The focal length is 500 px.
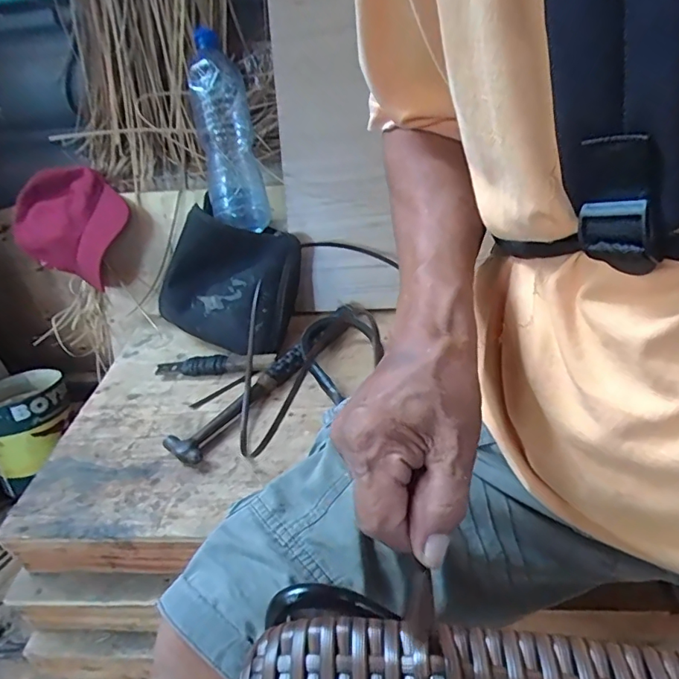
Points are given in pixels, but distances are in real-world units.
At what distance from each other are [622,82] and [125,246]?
0.730 metres

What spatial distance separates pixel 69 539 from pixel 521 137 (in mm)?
513

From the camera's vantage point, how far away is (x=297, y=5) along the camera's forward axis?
679 mm

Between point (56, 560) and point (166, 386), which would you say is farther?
point (166, 386)

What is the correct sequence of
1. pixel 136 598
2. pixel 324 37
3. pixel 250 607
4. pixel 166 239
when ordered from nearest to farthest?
1. pixel 250 607
2. pixel 136 598
3. pixel 324 37
4. pixel 166 239

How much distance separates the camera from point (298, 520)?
350 millimetres

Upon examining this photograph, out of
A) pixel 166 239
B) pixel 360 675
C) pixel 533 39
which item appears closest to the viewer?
pixel 533 39

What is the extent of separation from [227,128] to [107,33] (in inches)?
11.12

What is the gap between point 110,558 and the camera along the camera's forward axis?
49.3 centimetres

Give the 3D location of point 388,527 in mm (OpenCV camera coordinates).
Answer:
(22, 83, 220)

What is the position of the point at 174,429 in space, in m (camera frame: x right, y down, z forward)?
(-0.193, 0.106, 0.582)

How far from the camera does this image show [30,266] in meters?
1.103

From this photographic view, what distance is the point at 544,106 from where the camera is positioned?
0.201m

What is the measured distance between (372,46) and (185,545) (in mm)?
444

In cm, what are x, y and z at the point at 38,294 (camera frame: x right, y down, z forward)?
(-67.6, -10.1, 111.7)

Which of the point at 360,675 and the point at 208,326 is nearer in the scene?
the point at 360,675

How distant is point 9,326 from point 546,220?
1.162 m

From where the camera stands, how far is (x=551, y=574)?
0.352 m

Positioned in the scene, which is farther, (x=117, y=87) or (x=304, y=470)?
(x=117, y=87)

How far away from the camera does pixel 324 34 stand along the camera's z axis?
712 mm

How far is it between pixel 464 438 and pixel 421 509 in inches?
1.47

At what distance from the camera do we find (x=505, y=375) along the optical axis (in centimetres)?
31.7

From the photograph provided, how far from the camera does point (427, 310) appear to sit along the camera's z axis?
271 mm
